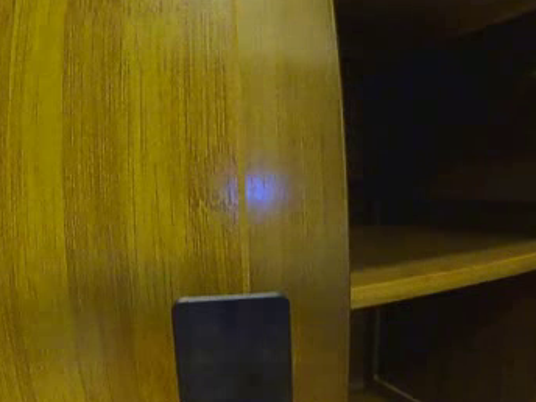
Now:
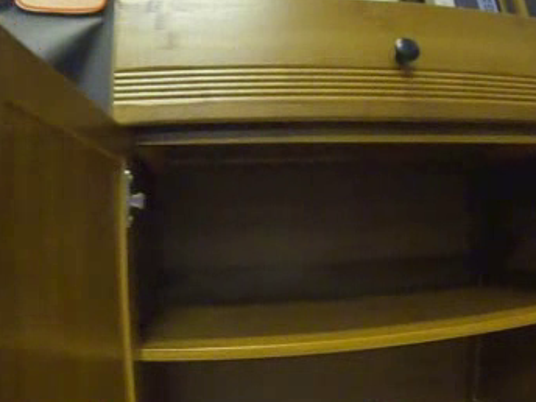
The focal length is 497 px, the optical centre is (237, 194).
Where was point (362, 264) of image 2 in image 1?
hidden
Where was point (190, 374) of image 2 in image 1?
out of view
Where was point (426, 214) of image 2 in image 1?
hidden
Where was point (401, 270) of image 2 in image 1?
hidden
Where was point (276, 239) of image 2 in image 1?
hidden
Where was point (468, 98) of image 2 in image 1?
out of view
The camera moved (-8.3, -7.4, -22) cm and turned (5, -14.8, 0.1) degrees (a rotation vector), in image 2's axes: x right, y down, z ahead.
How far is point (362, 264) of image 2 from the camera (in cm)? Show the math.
In image 1: hidden, so can't triangulate
Estimated depth ≈ 77.8 cm
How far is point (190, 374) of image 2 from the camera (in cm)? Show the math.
In image 1: out of view, so can't triangulate
Estimated depth ≈ 75.3 cm
